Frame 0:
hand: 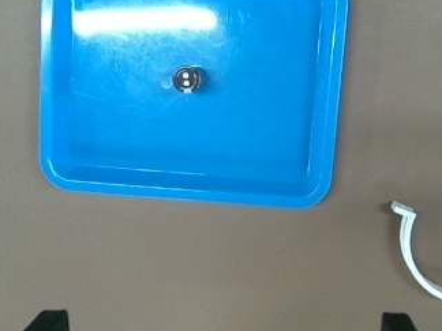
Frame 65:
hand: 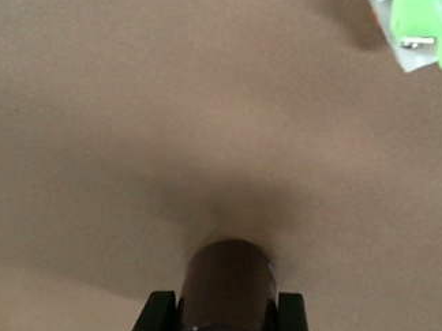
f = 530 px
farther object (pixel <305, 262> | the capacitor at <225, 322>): pixel <305, 262>
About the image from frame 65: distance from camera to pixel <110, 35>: 5.7 in
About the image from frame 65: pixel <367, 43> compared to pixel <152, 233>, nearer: pixel <367, 43>
